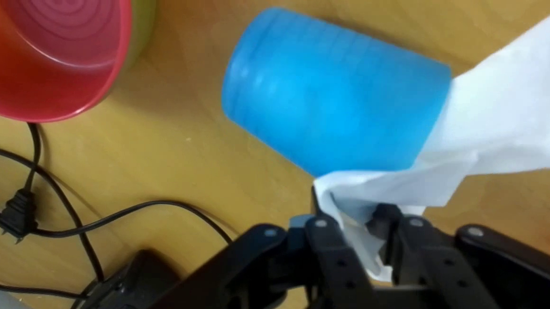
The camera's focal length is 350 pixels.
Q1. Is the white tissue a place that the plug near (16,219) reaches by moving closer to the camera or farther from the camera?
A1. closer

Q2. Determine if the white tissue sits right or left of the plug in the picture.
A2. right

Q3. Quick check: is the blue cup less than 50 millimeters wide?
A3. no

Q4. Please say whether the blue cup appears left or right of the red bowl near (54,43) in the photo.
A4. right

